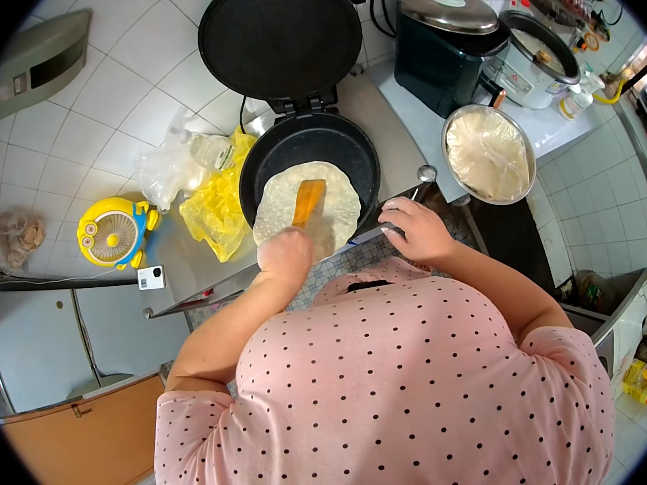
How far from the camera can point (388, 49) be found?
0.525m

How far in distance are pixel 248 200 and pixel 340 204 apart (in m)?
0.202

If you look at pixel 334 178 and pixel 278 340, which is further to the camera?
pixel 334 178

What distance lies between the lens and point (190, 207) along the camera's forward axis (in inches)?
22.20

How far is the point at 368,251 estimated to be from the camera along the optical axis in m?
1.334

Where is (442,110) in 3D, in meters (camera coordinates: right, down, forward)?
(0.300, -0.337, 0.517)

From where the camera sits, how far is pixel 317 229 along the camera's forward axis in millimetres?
472

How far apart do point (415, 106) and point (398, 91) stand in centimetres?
6.4

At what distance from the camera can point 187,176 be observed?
21.28 inches

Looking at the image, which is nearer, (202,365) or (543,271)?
(202,365)

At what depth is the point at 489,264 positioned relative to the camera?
305 mm

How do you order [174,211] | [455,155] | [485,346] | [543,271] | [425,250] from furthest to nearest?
[543,271] > [174,211] > [455,155] > [425,250] > [485,346]

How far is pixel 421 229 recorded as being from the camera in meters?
0.344

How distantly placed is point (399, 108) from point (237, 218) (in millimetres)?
495

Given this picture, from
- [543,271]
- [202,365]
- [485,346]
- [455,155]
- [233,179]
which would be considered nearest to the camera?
[485,346]

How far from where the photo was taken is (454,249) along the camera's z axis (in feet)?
1.095

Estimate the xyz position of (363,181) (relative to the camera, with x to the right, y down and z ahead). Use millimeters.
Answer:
(82, -124, 495)

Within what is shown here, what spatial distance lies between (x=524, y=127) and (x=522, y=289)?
0.552 metres

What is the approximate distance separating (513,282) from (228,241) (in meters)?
0.583

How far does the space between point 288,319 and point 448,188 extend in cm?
49.0

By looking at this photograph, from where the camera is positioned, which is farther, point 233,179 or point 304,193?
point 233,179

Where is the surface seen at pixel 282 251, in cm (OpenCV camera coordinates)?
(-5.6, 1.3, 33.9)

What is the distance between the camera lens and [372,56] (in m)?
0.564
